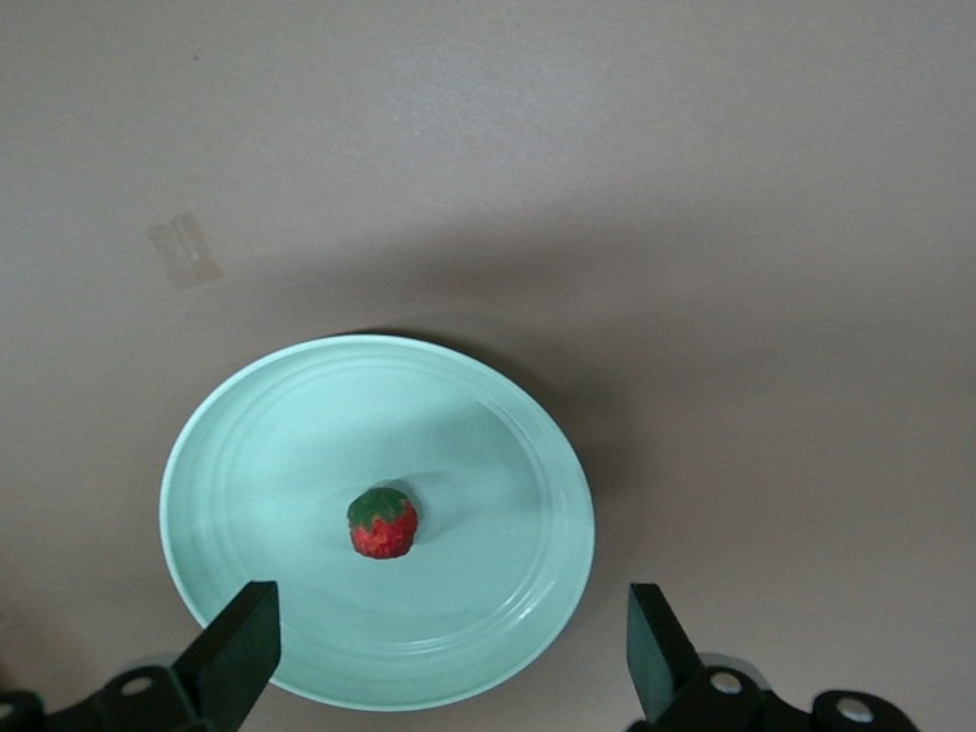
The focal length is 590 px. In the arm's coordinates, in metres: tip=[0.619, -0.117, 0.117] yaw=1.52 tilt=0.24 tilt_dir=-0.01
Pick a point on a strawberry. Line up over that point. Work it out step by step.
Strawberry: at (382, 517)
Going straight down, the gripper lands at: (467, 424)
Offset right in the image: about -0.039 m
Offset up in the image: about -0.034 m
Image right, in the arm's axes = (cos(yaw), sin(yaw)) = (cos(1.52), sin(1.52)) = (0.051, 0.999)
Image up, in the arm's axes = (-sin(yaw), cos(yaw)) = (-0.999, 0.051)
Move = offset right * image right + offset up * image up = -0.039 * (0.051, 0.999) + (-0.034) * (-0.999, 0.051) = (0.032, -0.041) m
New position = tip + move = (0.619, -0.117) + (0.032, -0.041) = (0.651, -0.158) m
Length of the move = sqrt(0.032^2 + (-0.041)^2) = 0.052 m
Lined up before the move (within 0.02 m)? 0.052 >= 0.02, so no
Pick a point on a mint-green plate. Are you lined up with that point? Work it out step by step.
Mint-green plate: at (330, 418)
Going straight down, the gripper lands at: (467, 424)
Offset right in the image: about -0.064 m
Offset up in the image: about 0.004 m
Image right, in the arm's axes = (cos(yaw), sin(yaw)) = (cos(1.52), sin(1.52)) = (0.051, 0.999)
Image up, in the arm's axes = (-sin(yaw), cos(yaw)) = (-0.999, 0.051)
Move = offset right * image right + offset up * image up = -0.064 * (0.051, 0.999) + 0.004 * (-0.999, 0.051) = (-0.007, -0.064) m
New position = tip + move = (0.619, -0.117) + (-0.007, -0.064) = (0.612, -0.181) m
Length of the move = sqrt((-0.007)^2 + (-0.064)^2) = 0.064 m
Lined up (within 0.02 m)? 0.064 >= 0.02, so no
